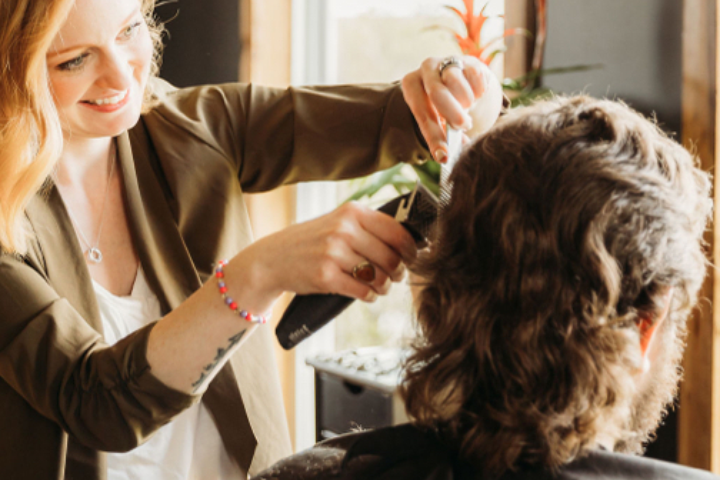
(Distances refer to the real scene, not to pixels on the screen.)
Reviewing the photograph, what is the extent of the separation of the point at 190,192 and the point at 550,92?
757 mm

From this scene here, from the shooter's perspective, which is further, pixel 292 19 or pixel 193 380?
pixel 292 19

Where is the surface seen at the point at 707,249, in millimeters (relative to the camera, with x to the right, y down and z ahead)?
(543, 14, 1910)

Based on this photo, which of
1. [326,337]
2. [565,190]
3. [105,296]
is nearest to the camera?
[565,190]

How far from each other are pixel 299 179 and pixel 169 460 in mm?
457

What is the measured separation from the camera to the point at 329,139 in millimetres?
1680

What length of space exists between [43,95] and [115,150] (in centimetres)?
22

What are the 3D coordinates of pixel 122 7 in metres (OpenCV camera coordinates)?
(-0.29, -0.28, 1.46)

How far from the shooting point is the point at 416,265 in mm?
1163

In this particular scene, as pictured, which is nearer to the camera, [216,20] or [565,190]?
[565,190]

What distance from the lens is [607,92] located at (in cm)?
212

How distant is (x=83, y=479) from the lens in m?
1.43

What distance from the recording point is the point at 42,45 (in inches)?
54.2

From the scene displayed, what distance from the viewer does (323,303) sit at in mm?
1178

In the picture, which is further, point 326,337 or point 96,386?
point 326,337

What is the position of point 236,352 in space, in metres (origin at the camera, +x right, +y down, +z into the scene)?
(-0.16, 0.14, 1.52)

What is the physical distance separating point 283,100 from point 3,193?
0.47m

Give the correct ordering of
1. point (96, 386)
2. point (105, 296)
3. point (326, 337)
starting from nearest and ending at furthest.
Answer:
point (96, 386), point (105, 296), point (326, 337)

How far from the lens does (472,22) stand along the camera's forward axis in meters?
2.00

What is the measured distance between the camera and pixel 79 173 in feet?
5.22

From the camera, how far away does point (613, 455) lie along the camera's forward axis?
1.13 metres

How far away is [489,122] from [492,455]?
0.55 meters

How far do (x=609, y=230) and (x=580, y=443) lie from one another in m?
0.20
